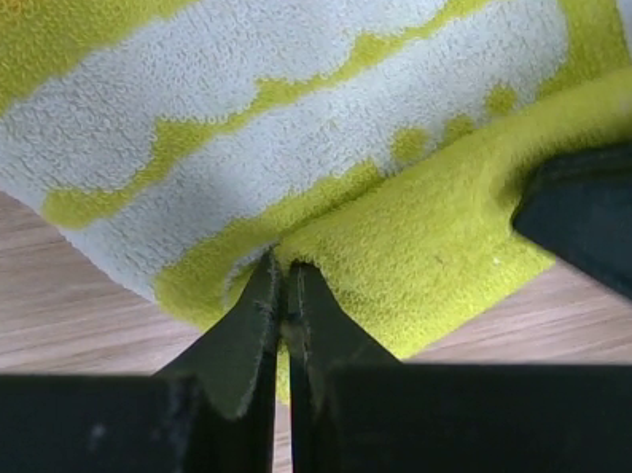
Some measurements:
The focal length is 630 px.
Operator: Taking depth into account, what's the distance between point (473, 3) and point (522, 183)?
Robot: 3.8 cm
Operator: In this picture, how far from the camera is point (0, 347)?
Robot: 15.0 cm
Operator: How far into the scene is point (454, 279), counting from the camera?
Robot: 14.2 cm
Operator: Looking at this photo, what's the depth of point (293, 27)?
Robot: 11.5 cm
Operator: which is deeper point (522, 183) or point (540, 304)
Robot: point (540, 304)
